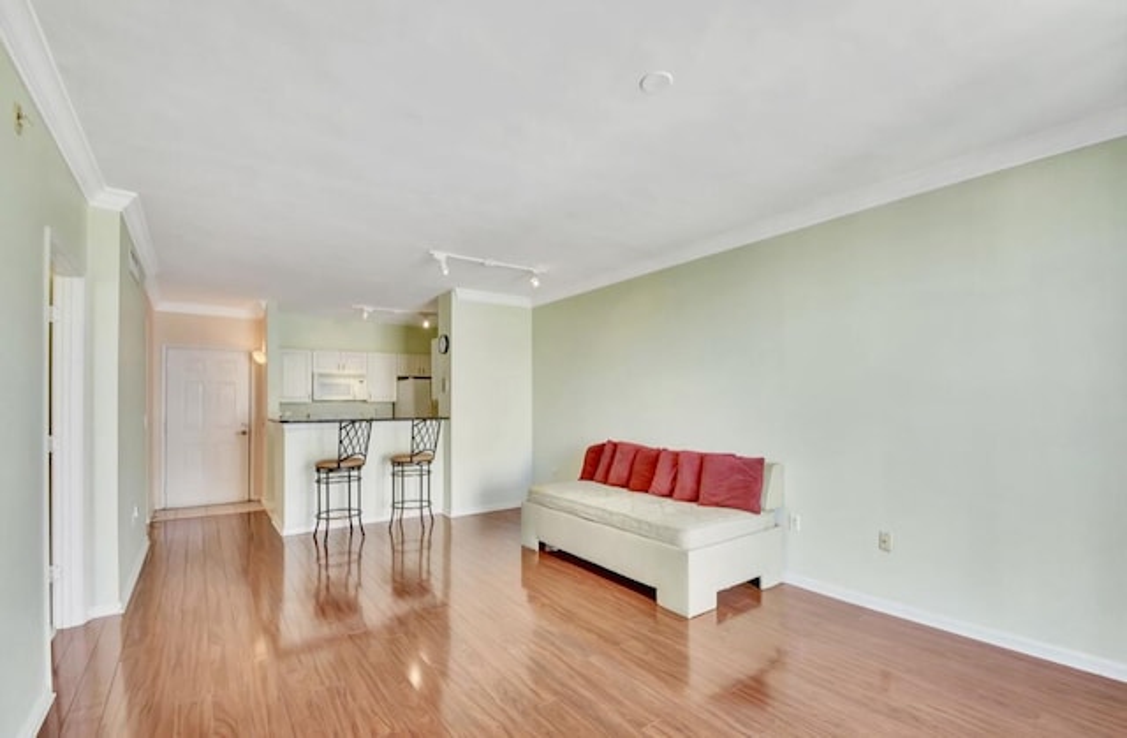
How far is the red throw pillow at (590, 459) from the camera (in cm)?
508.6
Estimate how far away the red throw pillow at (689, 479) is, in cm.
413.9
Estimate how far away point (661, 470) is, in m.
4.309
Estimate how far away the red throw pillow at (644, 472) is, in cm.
452.3
